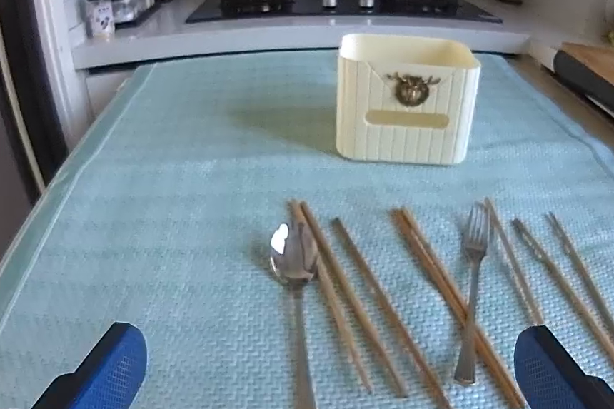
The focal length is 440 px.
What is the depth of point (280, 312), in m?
0.335
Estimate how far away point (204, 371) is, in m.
0.287
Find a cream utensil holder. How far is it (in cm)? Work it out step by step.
Pixel: (404, 102)
Edges: (337, 95), (474, 103)
Size in pixels = sqrt((474 - 337)**2 + (103 - 95)**2) = 137 px
True size ~ 15.3 cm
Depth = focal length * true size / size in pixels = 440 * 15.3 / 137 = 49.1 cm
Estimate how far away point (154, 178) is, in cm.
48.6
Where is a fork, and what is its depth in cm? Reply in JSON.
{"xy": [475, 237], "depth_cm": 40.5}
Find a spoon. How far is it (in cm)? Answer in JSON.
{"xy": [293, 243], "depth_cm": 37.2}
